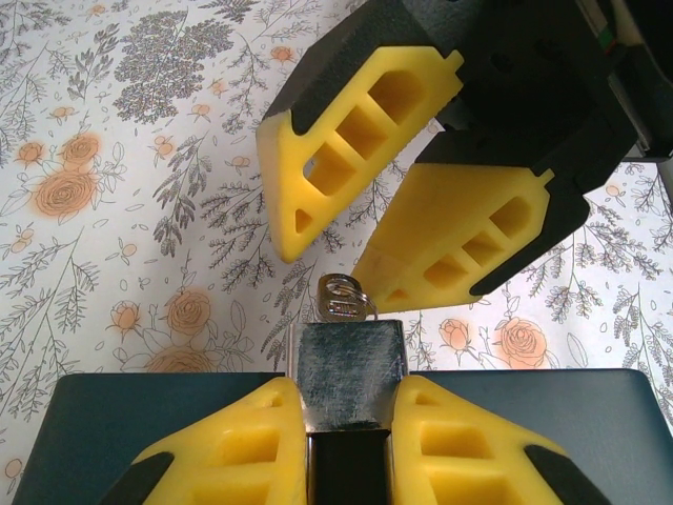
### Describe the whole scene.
Yellow gripper jaws at the bottom hold a silver and black item with metal rings on top, while a second black and yellow gripper reaches in from the upper right. Behind them are a dark blue-green surface with rounded corners and a white background printed with peach roses and grey leafy sprigs.

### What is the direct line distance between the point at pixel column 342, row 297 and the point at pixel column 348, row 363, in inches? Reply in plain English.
In the real scene, the point at pixel column 342, row 297 and the point at pixel column 348, row 363 are separated by 0.9 inches, point to point.

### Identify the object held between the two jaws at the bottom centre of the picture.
It is a small item with a shiny silver metal top section, a black lower section and metal rings attached at its top.

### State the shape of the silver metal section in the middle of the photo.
Roughly rectangular, nearly square

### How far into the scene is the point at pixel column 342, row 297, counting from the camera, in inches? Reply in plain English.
The picture puts the point at pixel column 342, row 297 at a depth of 4.3 inches.

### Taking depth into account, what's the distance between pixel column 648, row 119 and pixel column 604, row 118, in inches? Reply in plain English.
Taking depth into account, pixel column 648, row 119 and pixel column 604, row 118 are 0.8 inches apart.

